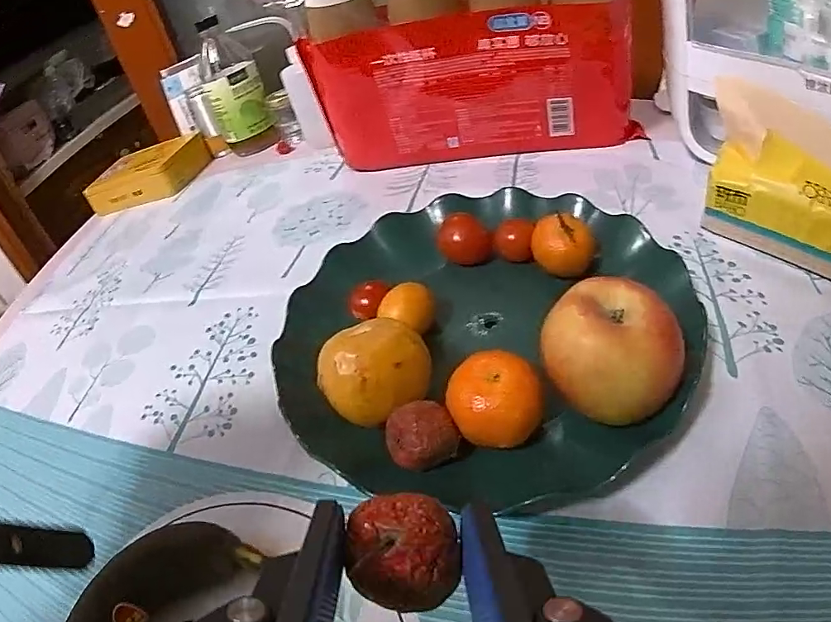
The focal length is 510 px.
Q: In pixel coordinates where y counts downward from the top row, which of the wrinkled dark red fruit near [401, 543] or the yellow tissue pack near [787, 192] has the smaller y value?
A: the yellow tissue pack
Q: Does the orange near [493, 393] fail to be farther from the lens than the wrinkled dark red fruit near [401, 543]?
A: no
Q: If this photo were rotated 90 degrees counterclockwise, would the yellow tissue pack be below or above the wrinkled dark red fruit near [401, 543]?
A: above
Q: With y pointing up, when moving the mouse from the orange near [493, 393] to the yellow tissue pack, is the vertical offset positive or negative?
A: positive
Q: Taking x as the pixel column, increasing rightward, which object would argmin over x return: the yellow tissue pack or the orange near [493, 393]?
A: the orange
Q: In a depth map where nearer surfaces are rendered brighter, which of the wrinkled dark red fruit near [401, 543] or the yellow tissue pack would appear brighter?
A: the wrinkled dark red fruit
